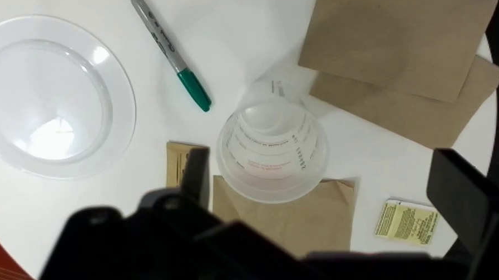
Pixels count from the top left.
Does the yellowish packet fit in 100 millimetres of space side to side? (yes/no)
Yes.
Give the depth of the grey marker relative to the camera. I need it in millimetres. A rough figure will do.
402 millimetres.
Which of these two is further from the camera: the translucent plastic cup, the yellowish packet?
The yellowish packet.
